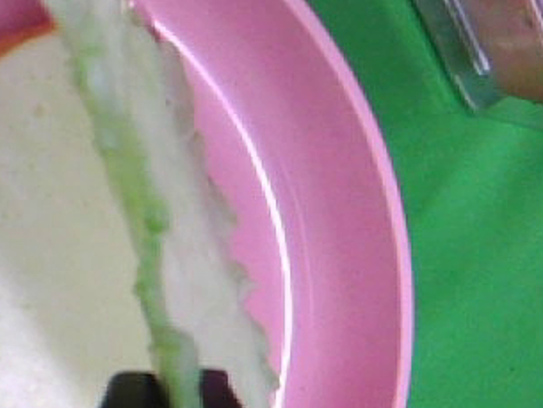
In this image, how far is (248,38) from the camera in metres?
0.185

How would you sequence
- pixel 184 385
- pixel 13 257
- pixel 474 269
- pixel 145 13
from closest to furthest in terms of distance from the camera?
pixel 184 385 < pixel 13 257 < pixel 145 13 < pixel 474 269

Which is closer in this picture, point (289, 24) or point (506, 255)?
point (289, 24)

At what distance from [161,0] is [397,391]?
10.2 centimetres

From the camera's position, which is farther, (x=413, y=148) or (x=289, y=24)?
(x=413, y=148)

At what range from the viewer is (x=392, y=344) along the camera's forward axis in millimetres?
205

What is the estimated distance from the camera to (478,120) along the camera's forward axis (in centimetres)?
24.5

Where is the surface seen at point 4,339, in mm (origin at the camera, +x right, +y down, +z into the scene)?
(-50, 25, 159)

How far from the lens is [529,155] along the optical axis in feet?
0.839

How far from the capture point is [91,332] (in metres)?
0.168

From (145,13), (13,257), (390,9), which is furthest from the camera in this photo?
(390,9)

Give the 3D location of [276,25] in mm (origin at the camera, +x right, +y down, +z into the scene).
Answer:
(1, -36, 181)

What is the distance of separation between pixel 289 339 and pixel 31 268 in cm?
7.4

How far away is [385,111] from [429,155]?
0.019m

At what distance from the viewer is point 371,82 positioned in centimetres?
22.7

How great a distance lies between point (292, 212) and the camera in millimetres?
205

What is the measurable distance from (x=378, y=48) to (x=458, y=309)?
0.076 m

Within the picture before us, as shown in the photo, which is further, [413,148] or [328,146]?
[413,148]

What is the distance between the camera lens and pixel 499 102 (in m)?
0.243

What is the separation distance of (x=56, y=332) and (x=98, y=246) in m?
0.018

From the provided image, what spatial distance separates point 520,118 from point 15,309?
15.2 cm

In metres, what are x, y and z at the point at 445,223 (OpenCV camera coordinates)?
(0.046, 0.005, 0.245)

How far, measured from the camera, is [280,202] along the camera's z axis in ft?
0.668
